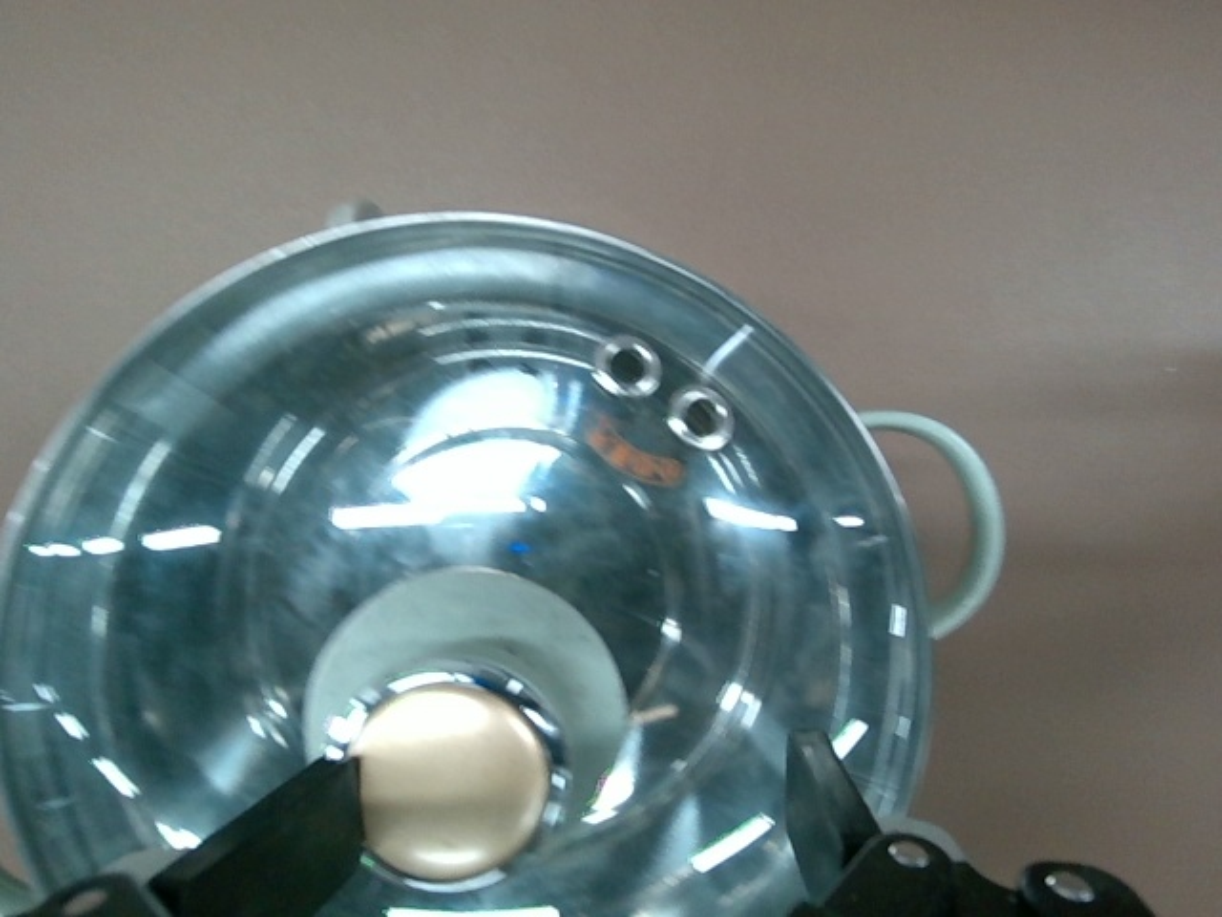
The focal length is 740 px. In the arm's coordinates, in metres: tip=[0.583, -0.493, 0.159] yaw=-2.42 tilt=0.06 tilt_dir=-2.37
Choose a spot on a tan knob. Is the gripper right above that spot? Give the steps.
Tan knob: pixel (453, 780)
Spot straight below the gripper: (570, 746)
Gap right in the image ≈ -0.022 m
Gap up in the image ≈ 0.006 m (measured parallel to the ground, though from here the point appears below the landing spot)
Image right, in the arm's axes = (cos(yaw), sin(yaw)) = (cos(-2.42), sin(-2.42)) = (-0.751, -0.661)
Image up, in the arm's axes = (-sin(yaw), cos(yaw)) = (0.661, -0.751)
Move = gap right × image right + gap up × image up = -0.022 × (-0.751, -0.661) + 0.006 × (0.661, -0.751) = (0.020, 0.010) m
Target = tip + move = (0.583, -0.493) + (0.020, 0.010) = (0.603, -0.483) m
Length of the move = √(0.020² + 0.010²) = 0.022 m
Lined up (within 0.02 m)? 0.022 ≥ 0.02, so no
